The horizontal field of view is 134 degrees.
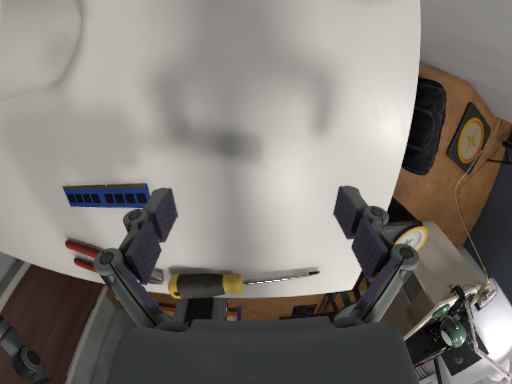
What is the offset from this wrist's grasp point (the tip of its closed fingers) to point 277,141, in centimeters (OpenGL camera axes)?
(1.9, 5.0, -4.7)

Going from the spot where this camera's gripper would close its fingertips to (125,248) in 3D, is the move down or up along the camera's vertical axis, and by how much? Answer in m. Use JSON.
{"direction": "down", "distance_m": 0.021}

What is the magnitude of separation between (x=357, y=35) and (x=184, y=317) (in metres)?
0.909

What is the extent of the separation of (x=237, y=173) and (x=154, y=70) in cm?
12.0

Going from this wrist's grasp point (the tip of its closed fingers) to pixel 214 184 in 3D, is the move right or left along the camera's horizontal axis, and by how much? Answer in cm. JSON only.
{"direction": "left", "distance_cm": 4.0}

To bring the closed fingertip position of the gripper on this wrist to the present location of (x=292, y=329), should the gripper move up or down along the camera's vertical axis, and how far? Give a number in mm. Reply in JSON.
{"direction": "down", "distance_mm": 30}

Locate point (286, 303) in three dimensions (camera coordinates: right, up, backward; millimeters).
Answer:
(265, -969, -1727)

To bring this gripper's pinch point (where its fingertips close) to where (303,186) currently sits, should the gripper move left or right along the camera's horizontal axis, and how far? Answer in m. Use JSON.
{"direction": "right", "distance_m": 0.046}

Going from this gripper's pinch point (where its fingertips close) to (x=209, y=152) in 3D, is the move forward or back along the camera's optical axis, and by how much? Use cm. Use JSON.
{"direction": "forward", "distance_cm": 5.1}

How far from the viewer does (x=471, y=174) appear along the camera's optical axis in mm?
1100

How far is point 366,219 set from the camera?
10.4cm

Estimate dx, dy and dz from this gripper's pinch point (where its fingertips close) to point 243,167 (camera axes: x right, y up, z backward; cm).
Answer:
(-1.1, 2.8, -5.9)

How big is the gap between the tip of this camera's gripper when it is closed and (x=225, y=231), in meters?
0.110

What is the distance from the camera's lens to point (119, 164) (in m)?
0.193

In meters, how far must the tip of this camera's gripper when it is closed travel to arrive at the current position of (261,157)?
0.066

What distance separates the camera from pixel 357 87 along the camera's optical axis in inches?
6.33

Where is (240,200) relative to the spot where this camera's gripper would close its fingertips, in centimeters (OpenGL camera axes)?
(-1.5, -0.3, -7.7)

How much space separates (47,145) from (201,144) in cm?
20.2

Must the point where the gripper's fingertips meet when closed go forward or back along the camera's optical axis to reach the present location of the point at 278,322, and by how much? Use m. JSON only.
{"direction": "back", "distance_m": 0.089}

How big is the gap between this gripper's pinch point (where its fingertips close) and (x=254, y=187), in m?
0.071
